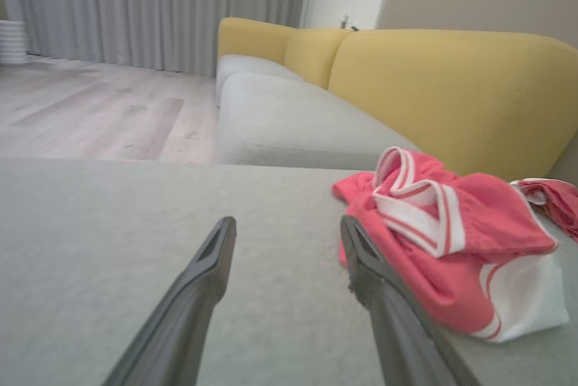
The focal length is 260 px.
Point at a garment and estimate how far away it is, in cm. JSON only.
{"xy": [458, 234], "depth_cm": 17.2}
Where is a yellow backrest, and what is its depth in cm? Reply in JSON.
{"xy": [484, 93], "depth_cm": 63.7}
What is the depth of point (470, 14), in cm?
101.5
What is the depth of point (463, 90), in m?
0.69
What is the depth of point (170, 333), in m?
0.06
